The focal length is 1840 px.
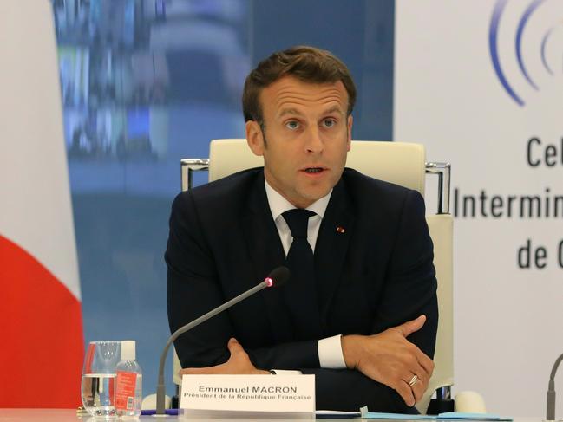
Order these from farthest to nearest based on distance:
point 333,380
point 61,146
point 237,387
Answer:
1. point 61,146
2. point 333,380
3. point 237,387

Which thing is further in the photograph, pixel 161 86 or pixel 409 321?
pixel 161 86

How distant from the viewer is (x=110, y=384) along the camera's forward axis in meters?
4.77

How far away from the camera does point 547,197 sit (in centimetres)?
869

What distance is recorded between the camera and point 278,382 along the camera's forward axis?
4078 millimetres

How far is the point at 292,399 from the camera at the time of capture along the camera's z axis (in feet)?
13.3

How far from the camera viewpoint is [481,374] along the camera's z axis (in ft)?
28.8

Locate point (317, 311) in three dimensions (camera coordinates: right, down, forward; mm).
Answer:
(116, 322, 5883)

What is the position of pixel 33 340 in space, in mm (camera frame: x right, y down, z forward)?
(-1119, 587, 8305)

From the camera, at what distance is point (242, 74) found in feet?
30.5

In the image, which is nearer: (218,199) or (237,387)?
(237,387)

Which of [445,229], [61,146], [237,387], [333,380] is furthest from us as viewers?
[61,146]

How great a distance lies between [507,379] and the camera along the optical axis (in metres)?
8.75

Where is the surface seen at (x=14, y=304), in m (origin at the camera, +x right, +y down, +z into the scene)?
(-1.20, 0.42, 8.27)

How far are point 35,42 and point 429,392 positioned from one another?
2.99m

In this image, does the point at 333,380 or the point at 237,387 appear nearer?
the point at 237,387

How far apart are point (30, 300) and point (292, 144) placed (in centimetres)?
283

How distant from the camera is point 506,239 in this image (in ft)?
28.6

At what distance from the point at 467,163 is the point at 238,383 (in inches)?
188

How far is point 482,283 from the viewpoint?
8734 mm

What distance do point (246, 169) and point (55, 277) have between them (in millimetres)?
2225

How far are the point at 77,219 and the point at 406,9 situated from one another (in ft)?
6.48

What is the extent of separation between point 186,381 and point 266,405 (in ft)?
0.78
